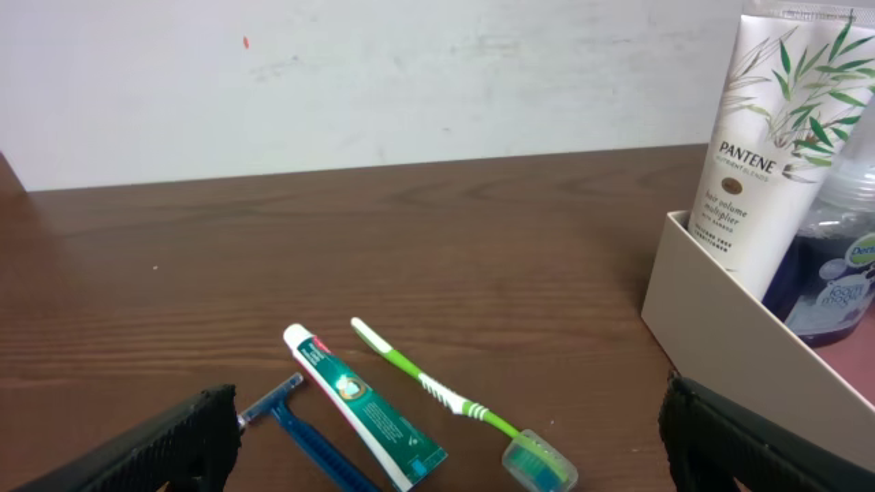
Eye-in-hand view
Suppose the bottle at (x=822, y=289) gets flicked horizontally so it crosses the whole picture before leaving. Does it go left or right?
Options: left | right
left
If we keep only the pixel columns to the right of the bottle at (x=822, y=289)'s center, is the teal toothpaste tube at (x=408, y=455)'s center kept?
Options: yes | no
no
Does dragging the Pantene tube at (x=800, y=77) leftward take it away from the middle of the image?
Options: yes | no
no
